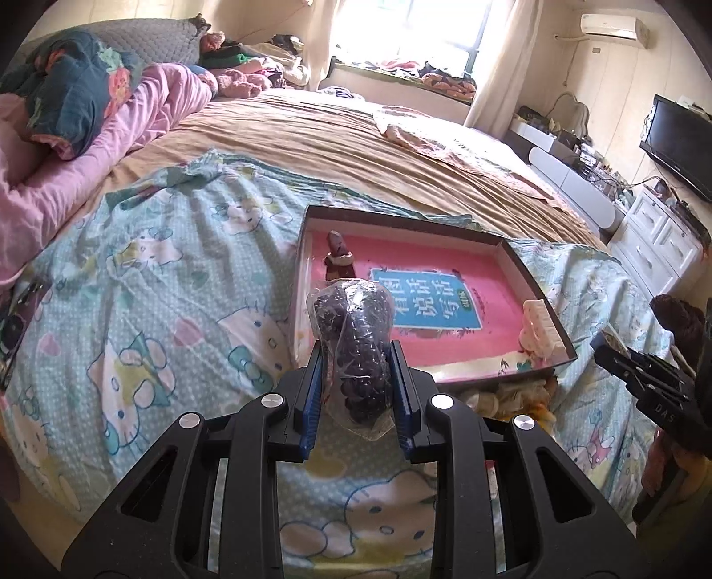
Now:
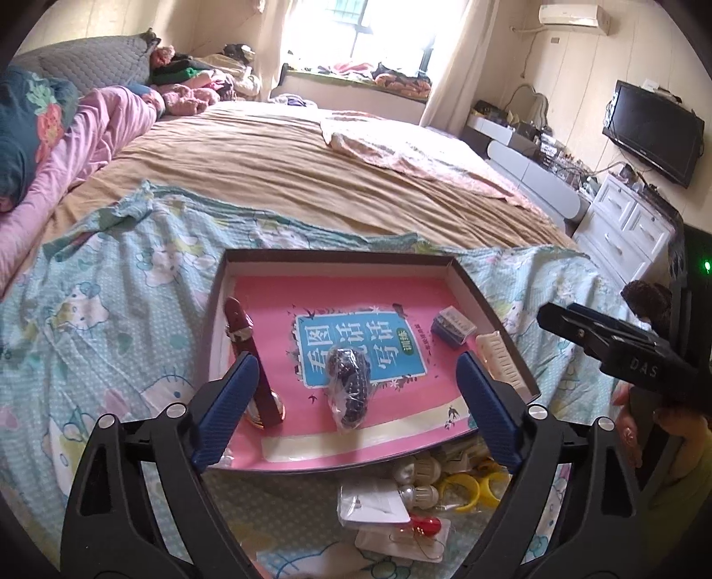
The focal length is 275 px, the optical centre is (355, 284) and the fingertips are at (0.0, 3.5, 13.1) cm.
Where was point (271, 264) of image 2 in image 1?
[348, 223]
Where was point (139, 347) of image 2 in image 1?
[217, 282]
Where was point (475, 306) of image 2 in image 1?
[522, 281]
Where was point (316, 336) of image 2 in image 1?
[389, 286]
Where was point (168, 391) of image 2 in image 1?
[249, 320]
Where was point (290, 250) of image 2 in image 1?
[367, 213]
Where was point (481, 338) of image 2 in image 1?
[529, 302]
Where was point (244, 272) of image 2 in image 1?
[322, 228]
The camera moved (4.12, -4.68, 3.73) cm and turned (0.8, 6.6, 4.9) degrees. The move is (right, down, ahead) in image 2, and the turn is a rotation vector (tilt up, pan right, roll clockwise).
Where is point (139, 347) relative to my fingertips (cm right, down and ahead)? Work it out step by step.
In image 1: (217, 282)
Lens distortion: too large to triangulate
Depth by eye: about 20.1 cm
Right of the camera: about -21.1 cm
Down from the camera: about 6.2 cm
Offset = (right, down, depth) - fingertips = (-21.1, 6.2, 20.1) - (0.0, 3.5, 13.1) = (-21.1, 2.7, 7.0) cm
Between the fingers? no
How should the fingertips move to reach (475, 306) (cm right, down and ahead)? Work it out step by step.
In image 1: (522, 281)
Lens distortion: too large to triangulate
Depth by eye: about 32.5 cm
Right of the camera: about 15.3 cm
Down from the camera: about 2.8 cm
Offset = (right, down, depth) - fingertips = (15.3, 2.8, 32.5) - (0.0, 3.5, 13.1) = (15.3, -0.7, 19.4) cm
Between the fingers? no
